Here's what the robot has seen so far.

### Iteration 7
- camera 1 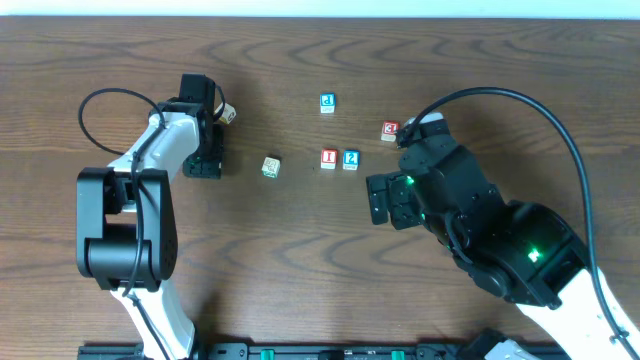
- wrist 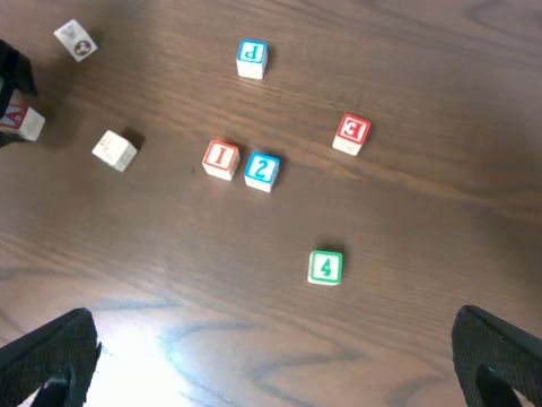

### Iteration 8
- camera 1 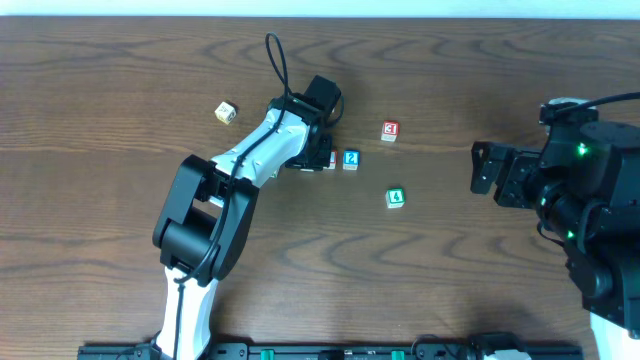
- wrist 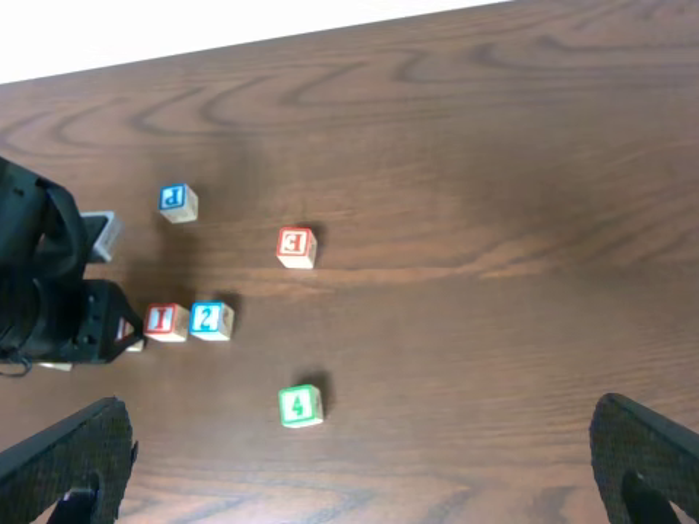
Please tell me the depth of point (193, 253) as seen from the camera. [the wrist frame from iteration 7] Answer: 394 millimetres
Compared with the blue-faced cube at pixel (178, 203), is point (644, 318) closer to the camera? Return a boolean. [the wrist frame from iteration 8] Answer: true
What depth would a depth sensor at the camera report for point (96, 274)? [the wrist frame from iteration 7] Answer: 390 millimetres
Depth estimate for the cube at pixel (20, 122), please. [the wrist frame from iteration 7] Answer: 402 millimetres
